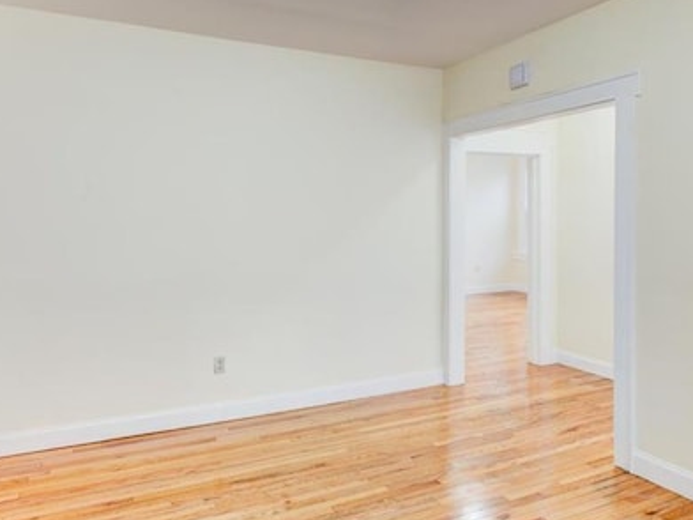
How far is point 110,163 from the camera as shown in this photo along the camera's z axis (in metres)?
3.47

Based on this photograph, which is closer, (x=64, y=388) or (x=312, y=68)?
(x=64, y=388)

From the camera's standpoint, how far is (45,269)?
333 cm

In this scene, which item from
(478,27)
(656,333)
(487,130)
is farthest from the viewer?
(487,130)

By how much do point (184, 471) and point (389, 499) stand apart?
3.95 feet

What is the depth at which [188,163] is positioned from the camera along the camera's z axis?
3716 millimetres

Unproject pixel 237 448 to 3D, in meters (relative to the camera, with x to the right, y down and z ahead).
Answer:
(-0.70, 1.21, 3.44)

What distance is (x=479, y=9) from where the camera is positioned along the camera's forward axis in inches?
129

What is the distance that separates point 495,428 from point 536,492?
0.88 metres

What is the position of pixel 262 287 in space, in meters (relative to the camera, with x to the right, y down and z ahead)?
(-0.64, 0.21, 4.04)

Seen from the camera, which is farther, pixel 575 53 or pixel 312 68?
pixel 312 68

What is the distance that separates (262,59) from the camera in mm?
3938

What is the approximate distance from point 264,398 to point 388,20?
2.81 meters

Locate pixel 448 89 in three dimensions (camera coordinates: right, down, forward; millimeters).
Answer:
(867, -1467, 4630)

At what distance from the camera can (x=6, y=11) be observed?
3155mm

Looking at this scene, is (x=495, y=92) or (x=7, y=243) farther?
(x=495, y=92)

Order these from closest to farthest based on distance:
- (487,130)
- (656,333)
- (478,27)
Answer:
(656,333)
(478,27)
(487,130)

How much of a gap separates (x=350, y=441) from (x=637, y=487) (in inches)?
65.3

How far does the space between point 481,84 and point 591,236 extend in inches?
79.4

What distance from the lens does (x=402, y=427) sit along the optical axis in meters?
3.82

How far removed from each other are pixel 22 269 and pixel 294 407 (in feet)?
7.00

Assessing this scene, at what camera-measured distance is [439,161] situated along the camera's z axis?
15.5 feet

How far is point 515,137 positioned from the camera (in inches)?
205
